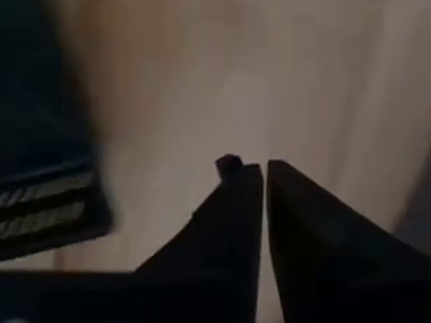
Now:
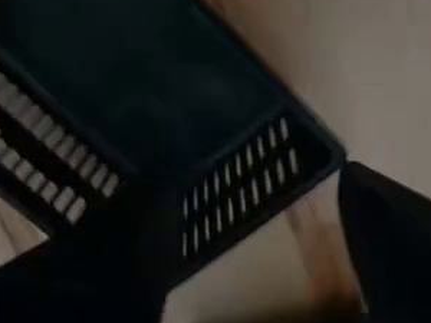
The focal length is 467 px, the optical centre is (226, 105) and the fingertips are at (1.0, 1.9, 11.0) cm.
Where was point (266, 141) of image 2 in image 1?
[61, 184]
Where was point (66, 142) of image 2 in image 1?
out of view
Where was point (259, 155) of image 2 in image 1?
[49, 194]
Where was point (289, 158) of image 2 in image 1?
[74, 207]
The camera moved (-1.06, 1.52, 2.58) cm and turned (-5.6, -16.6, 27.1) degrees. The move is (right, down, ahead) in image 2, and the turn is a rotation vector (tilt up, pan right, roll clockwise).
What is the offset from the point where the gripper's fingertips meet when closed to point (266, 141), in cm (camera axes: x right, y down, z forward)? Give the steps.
In image 1: (61, 184)
Lens distortion: small
Corrected for the turn = (61, 184) rotated by (5.6, 16.6, -27.1) degrees = (239, 168)
Parallax in x = 239 − 266 = -27 px
Pixels from centre = 239 − 226 = 13 px
Depth = (focal length × move right − pixels from centre × move ahead) / parallax = (467 × (-1.06) − 13 × 2.58) / (-27) = (-495.02 − 33.54) / (-27) = -528.56 / (-27) = 19.6 cm
Right of the camera = (x − centre x) × depth / focal length = (266 − 226) × 19.6 / 467 = 1.7 cm
Down from the camera = (y − centre y) × depth / focal length = (141 − 105) × 19.6 / 467 = 1.5 cm
Offset = (right, down, depth) − fingertips = (1.7, 1.5, 19.6) − (1.0, 1.9, 11.0) = (0.7, -0.4, 8.6) cm
Is that point where the fingertips would close? no
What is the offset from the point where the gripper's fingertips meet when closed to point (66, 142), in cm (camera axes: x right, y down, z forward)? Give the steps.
In image 1: out of view, so can't triangulate
Depth ≈ 20.4 cm
Right of the camera = (x − centre x) × depth / focal length = (66 − 226) × 20.4 / 467 = -7.0 cm
Down from the camera = (y − centre y) × depth / focal length = (142 − 105) × 20.4 / 467 = 1.6 cm
Offset = (right, down, depth) − fingertips = (-7.0, 1.6, 20.4) − (1.0, 1.9, 11.0) = (-8.0, -0.3, 9.4) cm
Is that point where the fingertips would close? no
